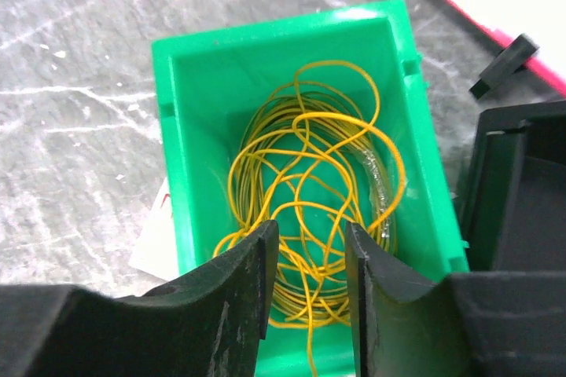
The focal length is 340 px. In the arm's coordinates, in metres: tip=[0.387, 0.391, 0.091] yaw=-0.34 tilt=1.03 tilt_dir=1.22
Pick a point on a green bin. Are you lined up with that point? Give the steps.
Green bin: pixel (222, 67)
Where the gripper would land, going straight down: (314, 233)
Error right in the image ≈ -0.045 m
Error up in the image ≈ 0.080 m
Image right, in the arm's axes = (cos(yaw), sin(yaw)) = (cos(-0.34), sin(-0.34)) = (0.943, -0.333)
Image up, in the arm's axes = (-sin(yaw), cos(yaw)) = (0.333, 0.943)
Move = error right × image right + error up × image up = -0.045 × (0.943, -0.333) + 0.080 × (0.333, 0.943) = (-0.016, 0.090) m
Target = tip + move = (0.387, 0.391) + (-0.016, 0.090) = (0.371, 0.481) m
Length of the move = √((-0.016)² + 0.090²) = 0.091 m
Lined up (within 0.02 m)? 0.091 ≥ 0.02, so no
